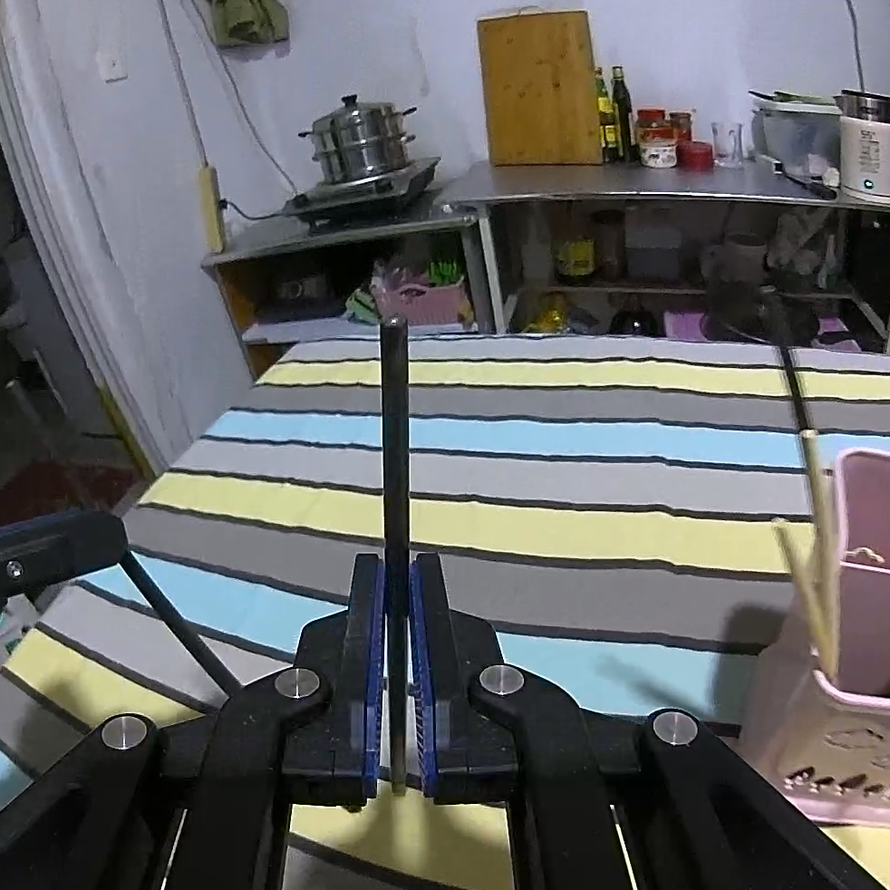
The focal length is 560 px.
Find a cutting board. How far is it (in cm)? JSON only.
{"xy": [537, 66], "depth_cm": 121.4}
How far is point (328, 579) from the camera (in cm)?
36.6
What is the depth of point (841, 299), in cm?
114.3
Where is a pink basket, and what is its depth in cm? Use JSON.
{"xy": [431, 299], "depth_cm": 127.6}
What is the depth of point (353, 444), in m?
0.491
